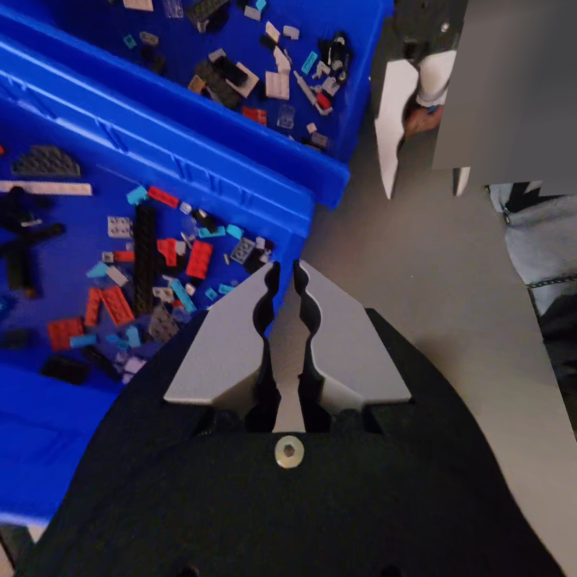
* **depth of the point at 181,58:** 0.23 meters.
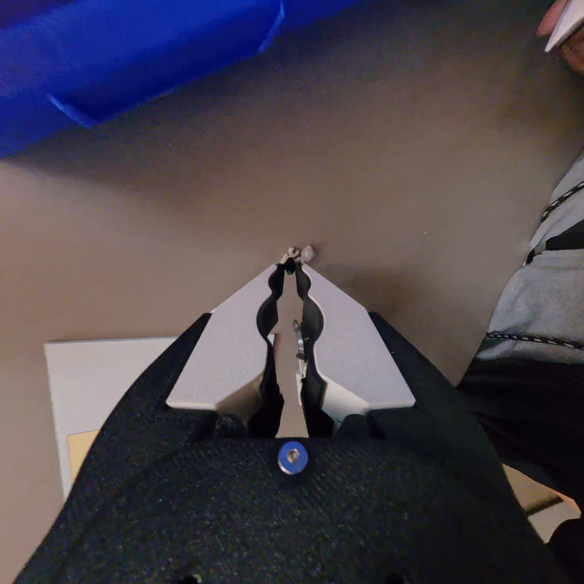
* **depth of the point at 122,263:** 0.13 meters.
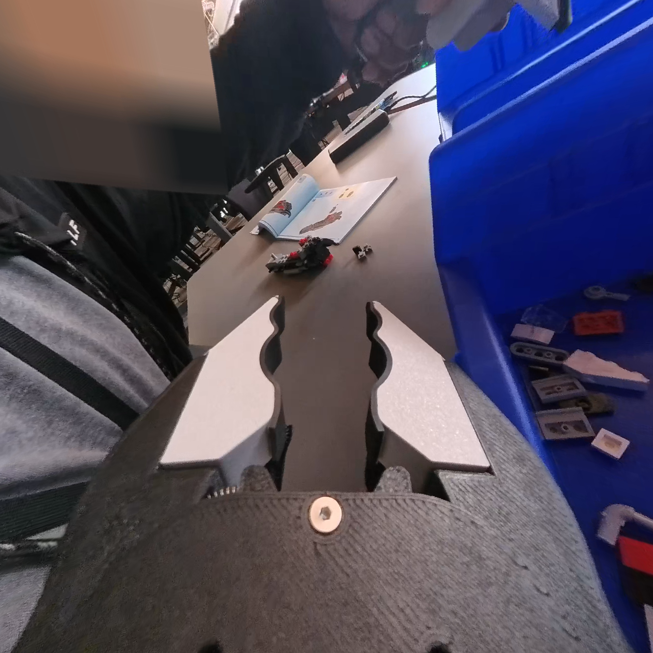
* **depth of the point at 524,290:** 0.15 meters.
